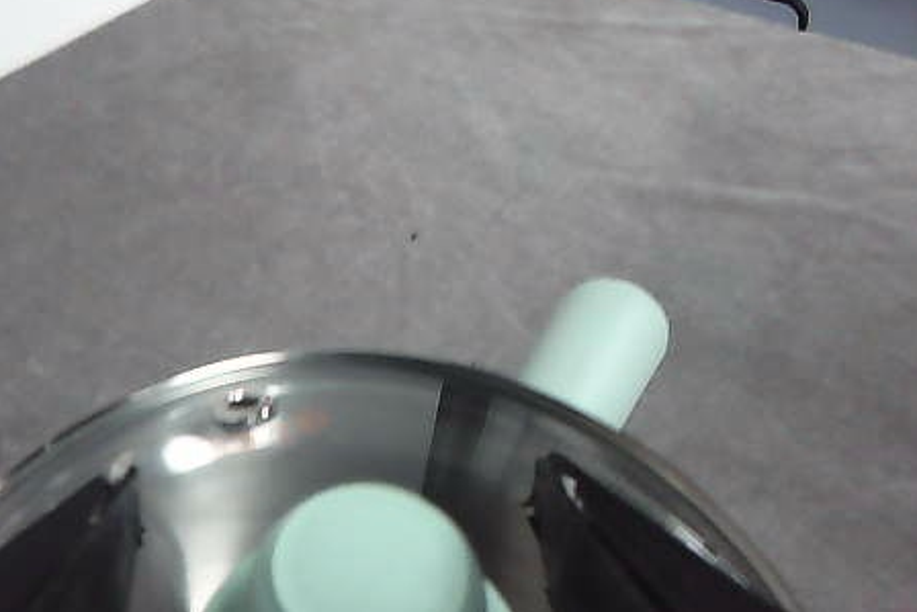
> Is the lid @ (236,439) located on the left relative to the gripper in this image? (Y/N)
Y.
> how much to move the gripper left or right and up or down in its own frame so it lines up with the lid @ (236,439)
Left by 2.3cm, down by 3.3cm.
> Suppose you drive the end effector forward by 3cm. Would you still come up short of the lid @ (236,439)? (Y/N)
Y.
